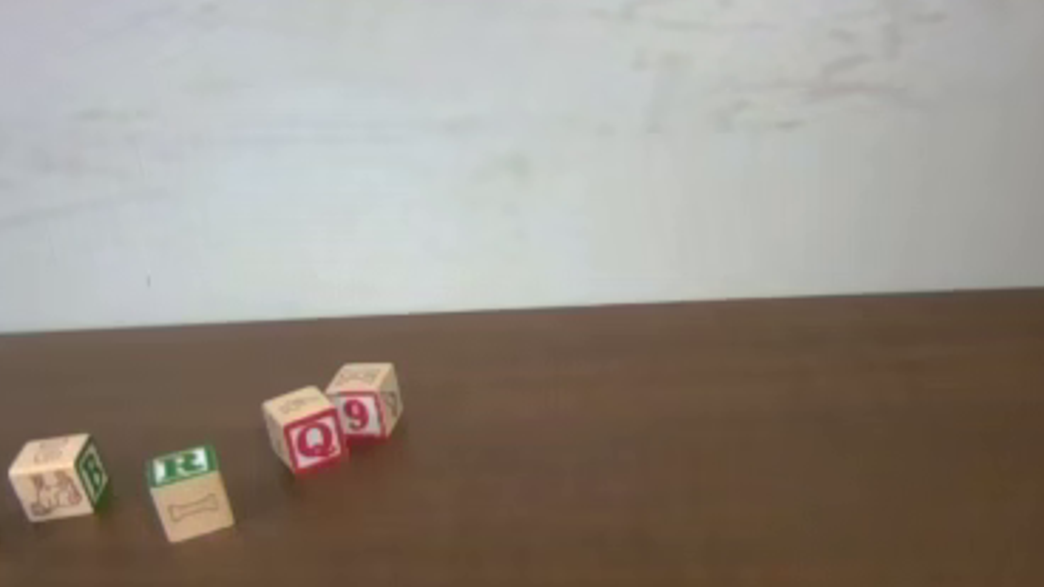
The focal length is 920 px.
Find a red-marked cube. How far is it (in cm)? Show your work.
Position in the image: (296, 415)
Edges: (292, 392), (317, 467)
Size in pixels = √((317 − 292)² + (467 − 392)²) = 79 px
Real size ≈ 4.0 cm
Depth = focal length × real size ÷ size in pixels = 920 × 4.0 ÷ 79 = 46.6 cm
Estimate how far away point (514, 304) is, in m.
0.638
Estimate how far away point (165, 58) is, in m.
0.564
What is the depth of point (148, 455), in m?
0.497
